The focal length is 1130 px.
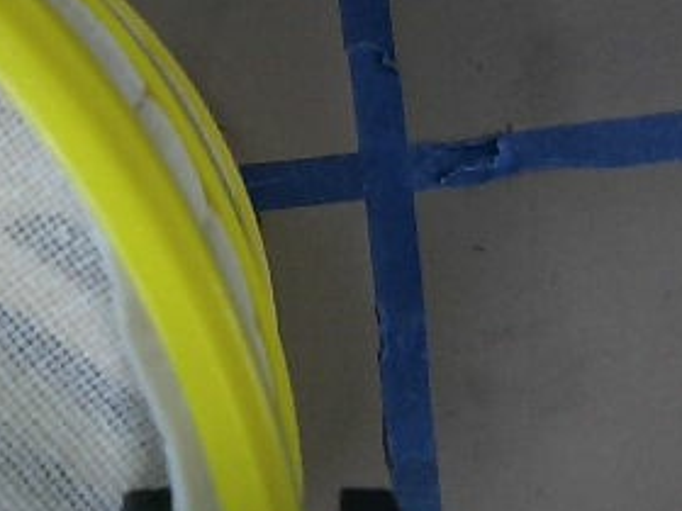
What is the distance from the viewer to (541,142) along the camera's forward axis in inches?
9.35

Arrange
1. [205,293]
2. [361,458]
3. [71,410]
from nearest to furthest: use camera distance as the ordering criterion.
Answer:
[205,293] → [71,410] → [361,458]

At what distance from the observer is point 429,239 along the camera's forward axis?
23.9cm

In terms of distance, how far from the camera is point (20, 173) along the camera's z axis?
0.462 ft

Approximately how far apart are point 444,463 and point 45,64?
0.537 ft

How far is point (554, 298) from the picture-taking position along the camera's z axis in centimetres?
24.4

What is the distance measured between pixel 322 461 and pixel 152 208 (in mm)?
145

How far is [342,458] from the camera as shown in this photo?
0.25 m

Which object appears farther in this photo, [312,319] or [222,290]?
[312,319]

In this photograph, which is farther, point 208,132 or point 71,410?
point 208,132

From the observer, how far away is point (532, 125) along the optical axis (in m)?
0.24

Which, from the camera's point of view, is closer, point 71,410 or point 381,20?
point 71,410

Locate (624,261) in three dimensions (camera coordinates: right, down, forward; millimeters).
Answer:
(57, 1, 244)

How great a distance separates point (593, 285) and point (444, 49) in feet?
0.19

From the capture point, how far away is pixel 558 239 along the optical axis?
242mm

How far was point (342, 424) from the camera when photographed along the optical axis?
24.6 cm

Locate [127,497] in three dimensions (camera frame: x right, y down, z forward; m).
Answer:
(-0.029, 0.033, 0.153)

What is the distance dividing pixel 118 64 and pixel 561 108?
0.449ft

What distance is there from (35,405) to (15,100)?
56 mm

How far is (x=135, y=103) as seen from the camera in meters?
0.12

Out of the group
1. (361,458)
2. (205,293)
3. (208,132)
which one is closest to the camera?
(205,293)

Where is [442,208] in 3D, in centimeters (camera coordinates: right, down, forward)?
(2.0, -1.0, 23.8)

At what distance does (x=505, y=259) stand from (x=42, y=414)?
0.392ft
